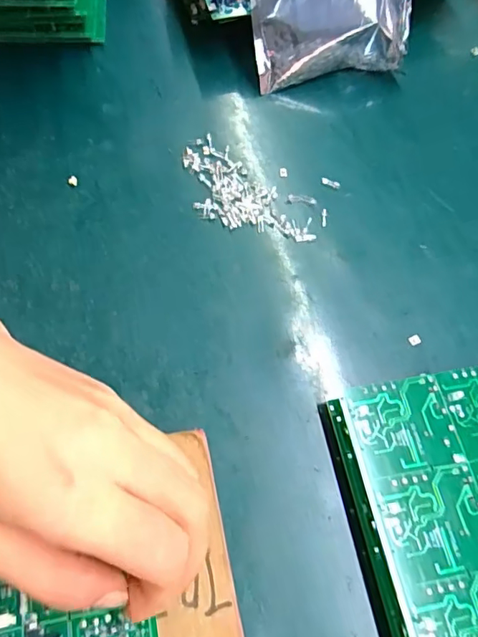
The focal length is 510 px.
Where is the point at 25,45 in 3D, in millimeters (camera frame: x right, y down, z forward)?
(-167, -215, 372)

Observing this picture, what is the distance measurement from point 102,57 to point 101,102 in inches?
1.98

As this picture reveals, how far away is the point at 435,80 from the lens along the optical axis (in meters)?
0.399

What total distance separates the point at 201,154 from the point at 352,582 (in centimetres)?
26.7

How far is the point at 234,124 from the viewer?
35.8 centimetres

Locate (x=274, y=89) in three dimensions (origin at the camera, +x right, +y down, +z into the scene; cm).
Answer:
(2.6, -17.5, 37.7)

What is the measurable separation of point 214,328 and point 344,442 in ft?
0.307

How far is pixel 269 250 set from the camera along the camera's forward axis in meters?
0.321

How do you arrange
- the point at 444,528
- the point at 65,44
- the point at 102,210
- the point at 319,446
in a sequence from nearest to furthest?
1. the point at 444,528
2. the point at 319,446
3. the point at 102,210
4. the point at 65,44

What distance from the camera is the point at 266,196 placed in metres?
0.336

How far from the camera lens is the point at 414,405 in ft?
0.892

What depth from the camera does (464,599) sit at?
0.785 feet

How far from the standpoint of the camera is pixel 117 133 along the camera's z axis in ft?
1.140

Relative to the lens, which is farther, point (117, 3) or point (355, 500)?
point (117, 3)

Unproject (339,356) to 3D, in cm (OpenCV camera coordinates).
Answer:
(5.6, 2.0, 30.0)

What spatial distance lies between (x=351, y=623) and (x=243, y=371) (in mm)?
126

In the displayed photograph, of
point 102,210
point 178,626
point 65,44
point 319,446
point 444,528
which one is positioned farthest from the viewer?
point 65,44

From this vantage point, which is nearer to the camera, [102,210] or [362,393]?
[362,393]

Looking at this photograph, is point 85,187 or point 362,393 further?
point 85,187

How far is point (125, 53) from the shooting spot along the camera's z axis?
0.380 metres

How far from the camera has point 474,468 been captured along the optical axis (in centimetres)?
26.3

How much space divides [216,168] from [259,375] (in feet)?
0.481

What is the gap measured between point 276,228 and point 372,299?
0.074m
